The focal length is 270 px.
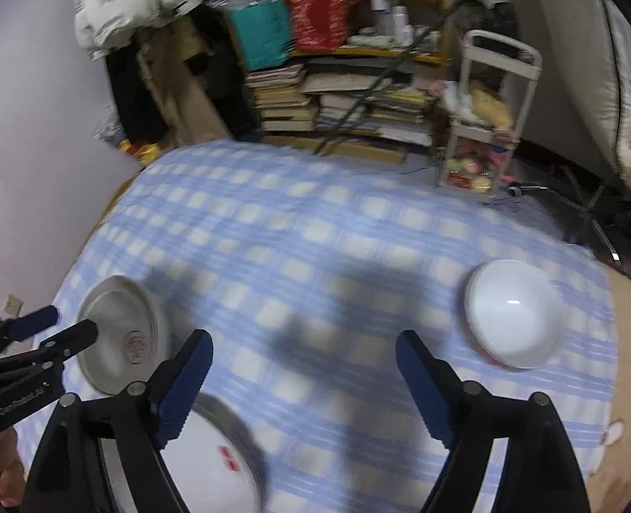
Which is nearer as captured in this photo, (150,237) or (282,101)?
(150,237)

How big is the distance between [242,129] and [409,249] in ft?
3.317

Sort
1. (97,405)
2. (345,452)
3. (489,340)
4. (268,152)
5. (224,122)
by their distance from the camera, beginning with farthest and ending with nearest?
(224,122) → (268,152) → (489,340) → (345,452) → (97,405)

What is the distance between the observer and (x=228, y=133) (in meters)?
0.969

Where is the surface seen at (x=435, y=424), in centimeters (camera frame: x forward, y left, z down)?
(6.8, -3.9, 5.3)

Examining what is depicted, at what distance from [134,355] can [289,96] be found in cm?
91.0

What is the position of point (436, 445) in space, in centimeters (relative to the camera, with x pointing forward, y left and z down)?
(18.2, -11.2, 17.0)

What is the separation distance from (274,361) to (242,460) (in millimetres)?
103

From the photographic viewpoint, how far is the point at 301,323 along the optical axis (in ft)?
0.850

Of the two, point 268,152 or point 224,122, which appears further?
point 224,122

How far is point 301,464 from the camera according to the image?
190 millimetres

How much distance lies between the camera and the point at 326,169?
0.374m

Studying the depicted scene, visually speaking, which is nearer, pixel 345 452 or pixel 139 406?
pixel 139 406

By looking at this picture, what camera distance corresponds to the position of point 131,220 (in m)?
0.381

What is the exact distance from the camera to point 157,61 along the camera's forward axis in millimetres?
635

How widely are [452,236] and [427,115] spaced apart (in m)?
0.725

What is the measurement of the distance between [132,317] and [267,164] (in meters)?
0.287

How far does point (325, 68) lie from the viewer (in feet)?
2.539

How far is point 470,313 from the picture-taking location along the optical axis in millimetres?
192

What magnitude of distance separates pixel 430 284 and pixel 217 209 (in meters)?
0.290

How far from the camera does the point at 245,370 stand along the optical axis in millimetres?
239

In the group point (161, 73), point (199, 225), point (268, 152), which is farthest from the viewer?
point (161, 73)

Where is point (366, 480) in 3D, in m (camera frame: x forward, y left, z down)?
(0.176, -0.048, 0.199)
